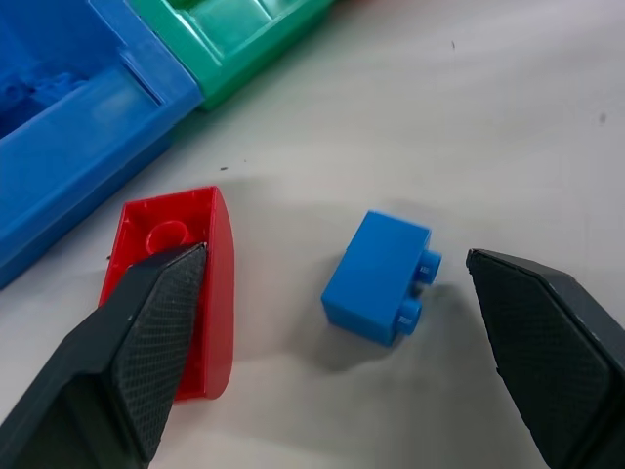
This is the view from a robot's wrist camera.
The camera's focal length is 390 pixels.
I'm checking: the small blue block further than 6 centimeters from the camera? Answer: yes
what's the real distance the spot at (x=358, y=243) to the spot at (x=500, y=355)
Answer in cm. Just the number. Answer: 4.6
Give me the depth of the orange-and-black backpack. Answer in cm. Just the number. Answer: not in the image
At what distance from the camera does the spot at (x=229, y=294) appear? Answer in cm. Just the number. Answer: 12.0
